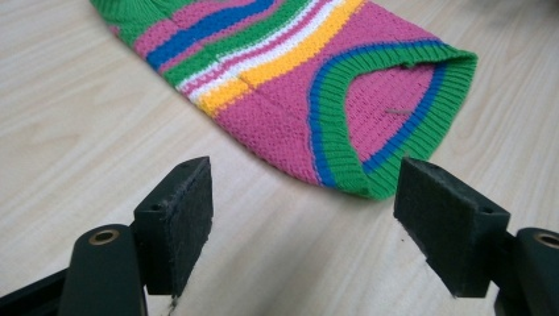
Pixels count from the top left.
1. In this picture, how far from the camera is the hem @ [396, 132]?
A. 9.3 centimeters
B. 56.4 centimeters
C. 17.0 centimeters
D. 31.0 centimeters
C.
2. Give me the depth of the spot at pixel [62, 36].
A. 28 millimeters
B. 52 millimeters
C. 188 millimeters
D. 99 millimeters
C.
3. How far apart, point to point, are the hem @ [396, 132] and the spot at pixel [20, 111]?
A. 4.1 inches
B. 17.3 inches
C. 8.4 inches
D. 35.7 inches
C.
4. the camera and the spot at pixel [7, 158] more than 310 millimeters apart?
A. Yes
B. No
B.
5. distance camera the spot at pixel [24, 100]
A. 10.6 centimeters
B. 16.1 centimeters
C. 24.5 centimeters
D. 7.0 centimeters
B.
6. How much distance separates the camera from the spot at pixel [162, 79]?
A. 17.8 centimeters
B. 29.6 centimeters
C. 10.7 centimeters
A.
